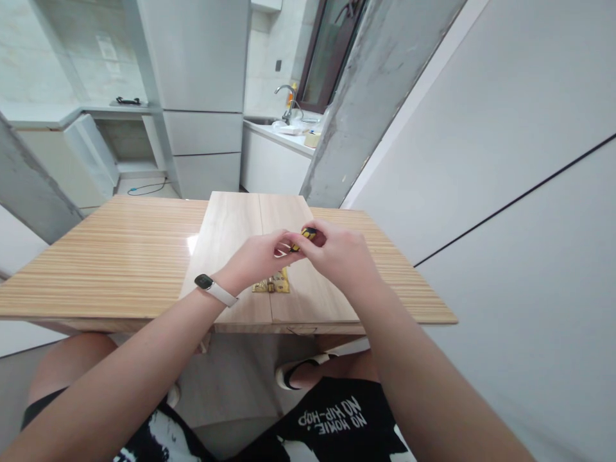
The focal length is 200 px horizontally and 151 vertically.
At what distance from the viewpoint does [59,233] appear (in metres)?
0.376

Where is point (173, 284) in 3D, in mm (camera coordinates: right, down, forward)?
(-269, 146, 357)

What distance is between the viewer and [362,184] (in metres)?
0.799

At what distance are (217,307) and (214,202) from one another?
0.466 m

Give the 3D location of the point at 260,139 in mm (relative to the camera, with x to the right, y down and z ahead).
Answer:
(-359, -930, 1476)

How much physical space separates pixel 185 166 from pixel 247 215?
122.3 centimetres

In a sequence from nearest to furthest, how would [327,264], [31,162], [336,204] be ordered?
1. [327,264]
2. [31,162]
3. [336,204]

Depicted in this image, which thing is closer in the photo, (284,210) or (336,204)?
(284,210)

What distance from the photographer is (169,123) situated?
104.8 cm

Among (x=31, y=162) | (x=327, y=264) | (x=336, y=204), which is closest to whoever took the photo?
(x=327, y=264)

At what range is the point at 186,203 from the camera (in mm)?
557

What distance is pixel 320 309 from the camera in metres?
0.393

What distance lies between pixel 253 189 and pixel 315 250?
1.791 meters

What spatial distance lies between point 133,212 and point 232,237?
31.8 centimetres

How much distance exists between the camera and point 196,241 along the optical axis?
44.1 centimetres

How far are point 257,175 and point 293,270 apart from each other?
158.9 centimetres

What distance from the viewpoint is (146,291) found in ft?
1.076

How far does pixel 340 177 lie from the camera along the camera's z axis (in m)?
0.820

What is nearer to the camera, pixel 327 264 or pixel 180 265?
pixel 327 264

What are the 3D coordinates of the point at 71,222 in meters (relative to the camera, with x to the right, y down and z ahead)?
(-0.695, -0.035, 0.447)

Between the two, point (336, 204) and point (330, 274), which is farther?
point (336, 204)

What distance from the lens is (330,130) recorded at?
0.777 meters

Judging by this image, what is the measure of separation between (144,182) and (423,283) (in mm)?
2389
